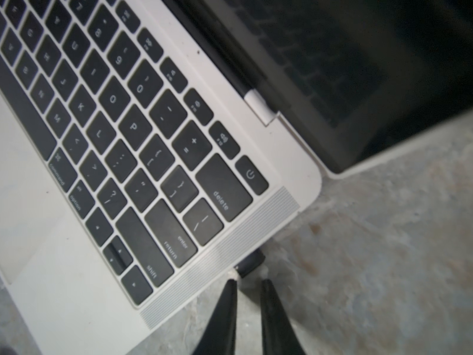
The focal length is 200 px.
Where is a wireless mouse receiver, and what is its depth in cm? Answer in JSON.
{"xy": [249, 261], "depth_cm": 9.6}
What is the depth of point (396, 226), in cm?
8.1
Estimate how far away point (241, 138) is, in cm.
8.7
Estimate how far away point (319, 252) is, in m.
0.090
